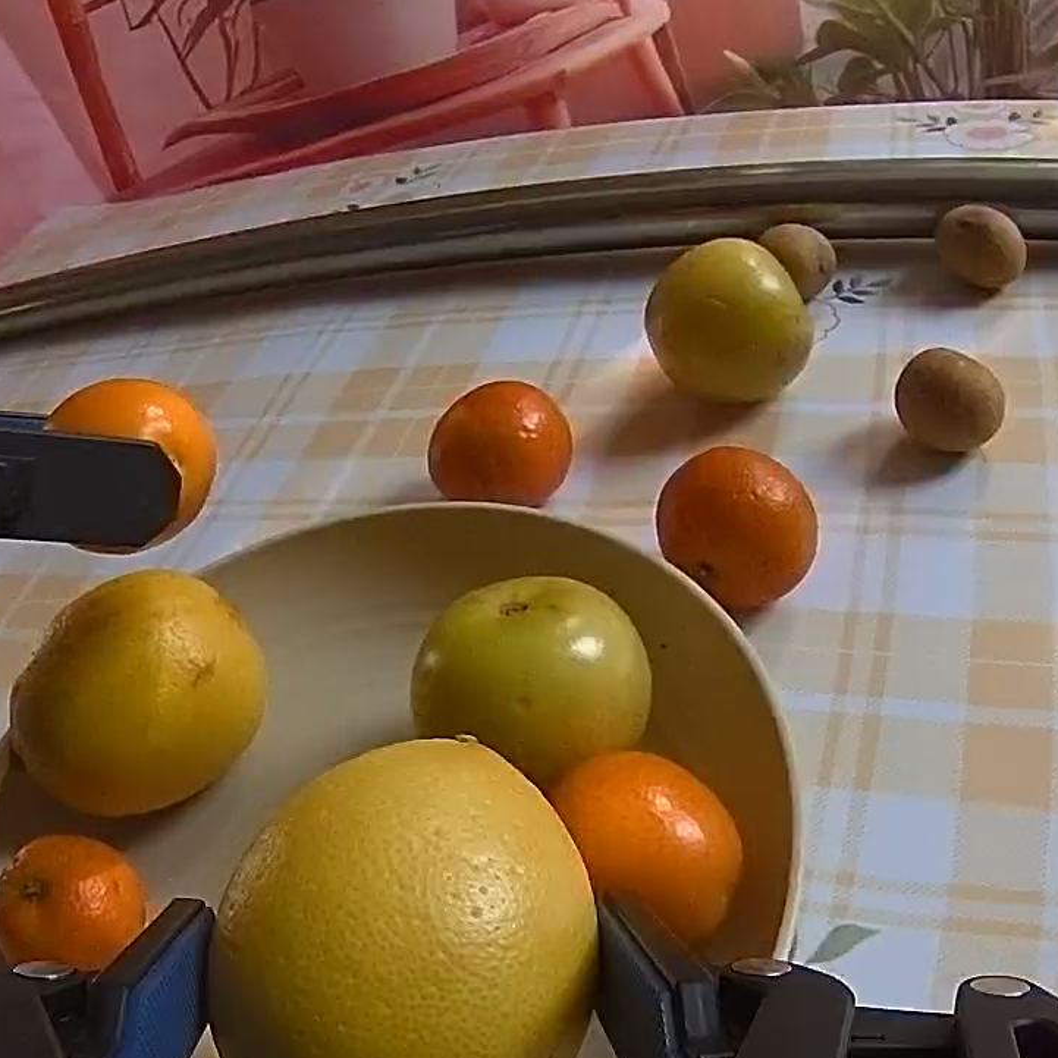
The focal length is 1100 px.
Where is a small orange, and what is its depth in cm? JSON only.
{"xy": [498, 446], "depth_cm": 28.1}
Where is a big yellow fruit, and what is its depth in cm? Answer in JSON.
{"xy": [408, 936], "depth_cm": 11.1}
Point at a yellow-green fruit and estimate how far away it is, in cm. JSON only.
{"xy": [727, 322], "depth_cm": 27.1}
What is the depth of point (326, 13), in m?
0.64
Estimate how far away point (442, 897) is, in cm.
11.3
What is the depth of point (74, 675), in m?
0.23
